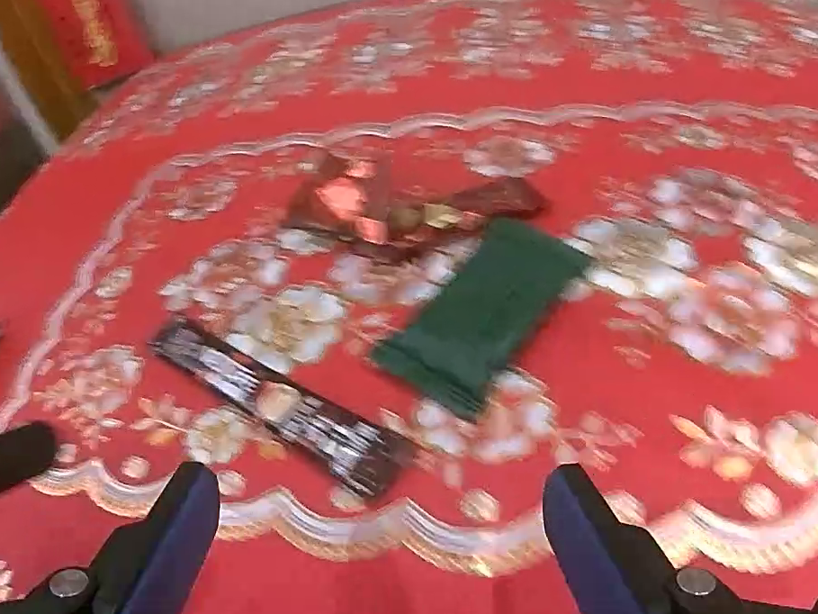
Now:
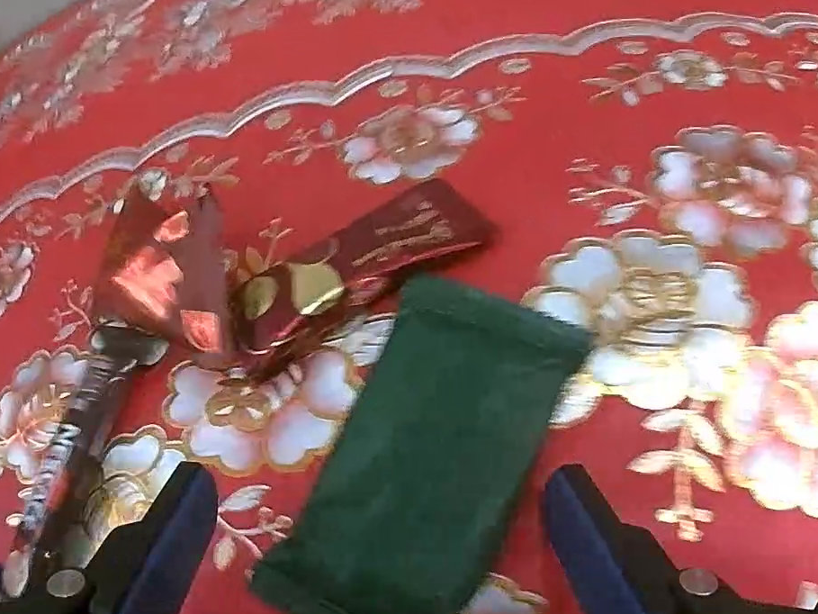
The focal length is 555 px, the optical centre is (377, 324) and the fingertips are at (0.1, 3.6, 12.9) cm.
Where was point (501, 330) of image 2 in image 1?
[541, 248]
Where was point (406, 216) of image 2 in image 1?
[498, 190]
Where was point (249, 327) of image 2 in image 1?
[396, 231]
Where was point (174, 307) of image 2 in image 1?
[355, 214]
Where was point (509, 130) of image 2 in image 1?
[570, 157]
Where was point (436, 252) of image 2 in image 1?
[513, 209]
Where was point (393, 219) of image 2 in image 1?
[490, 190]
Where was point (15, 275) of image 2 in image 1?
[215, 196]
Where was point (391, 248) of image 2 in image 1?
[487, 203]
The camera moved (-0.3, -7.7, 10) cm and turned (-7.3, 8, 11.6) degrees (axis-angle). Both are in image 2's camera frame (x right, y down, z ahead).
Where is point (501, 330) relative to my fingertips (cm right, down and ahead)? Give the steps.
Match in image 1: (541, 248)
Lens distortion: small
Corrected for the turn = (541, 248) rotated by (7.3, -8, -11.6) degrees = (438, 154)
Parallax in y = 154 − 330 = -176 px
Pixels from centre = 154 − 324 = -170 px
Depth = (focal length × move down − pixels from centre × move ahead) / parallax = (555 × (-7.7) − (-170) × 10) / (-176) = (-4273.5 − (-1700)) / (-176) = -2573.5 / (-176) = 14.6 cm
Right of the camera = (x − centre x) × depth / focal length = (501 − 377) × 14.6 / 555 = 3.3 cm
Down from the camera = (y − centre y) × depth / focal length = (330 − 324) × 14.6 / 555 = 0.2 cm
From the fingertips = (right, down, depth) − fingertips = (3.3, 0.2, 14.6) − (0.1, 3.6, 12.9) = (3.2, -3.4, 1.7) cm
Between the fingers? no
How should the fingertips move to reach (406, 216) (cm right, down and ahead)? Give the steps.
Match in image 1: (498, 190)
Lens distortion: small
Corrected for the turn = (498, 190) rotated by (7.3, -8, -11.6) degrees = (385, 101)
Parallax in y = 101 − 216 = -115 px
Pixels from centre = 101 − 324 = -223 px
Depth = (focal length × move down − pixels from centre × move ahead) / parallax = (555 × (-7.7) − (-223) × 10) / (-115) = (-4273.5 − (-2230)) / (-115) = -2043.5 / (-115) = 17.8 cm
Right of the camera = (x − centre x) × depth / focal length = (406 − 377) × 17.8 / 555 = 0.9 cm
Down from the camera = (y − centre y) × depth / focal length = (216 − 324) × 17.8 / 555 = -3.5 cm
From the fingertips = (right, down, depth) − fingertips = (0.9, -3.5, 17.8) − (0.1, 3.6, 12.9) = (0.8, -7.1, 4.9) cm
Between the fingers? no
